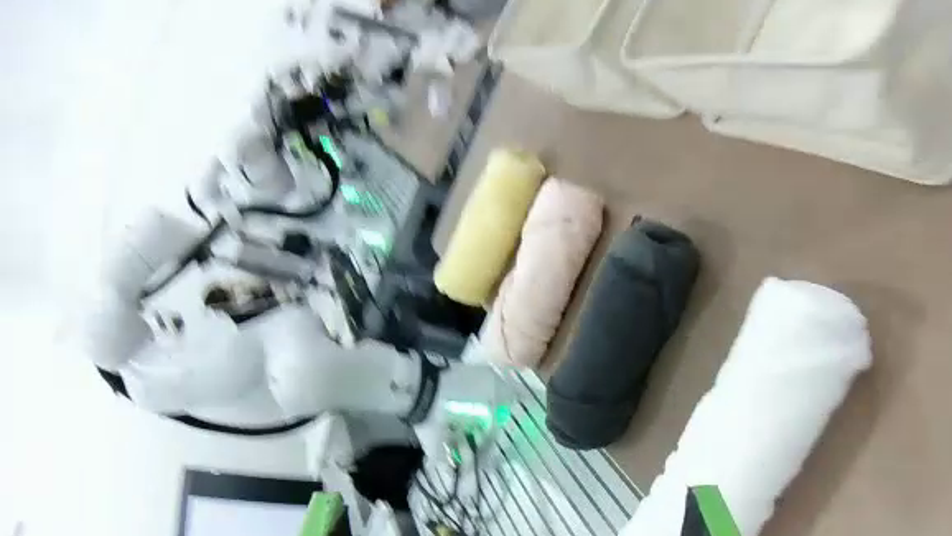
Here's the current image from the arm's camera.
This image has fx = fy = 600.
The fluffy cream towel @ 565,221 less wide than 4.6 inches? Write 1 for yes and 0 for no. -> 1
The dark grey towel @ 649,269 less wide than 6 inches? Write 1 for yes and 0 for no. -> 1
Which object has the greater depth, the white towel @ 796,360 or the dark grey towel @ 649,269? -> The dark grey towel.
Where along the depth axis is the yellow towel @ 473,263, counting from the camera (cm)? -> About 80.0 centimeters.
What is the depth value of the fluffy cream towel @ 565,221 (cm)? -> About 61.1 centimeters.
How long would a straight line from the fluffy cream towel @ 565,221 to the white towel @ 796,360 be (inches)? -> About 13.5 inches.
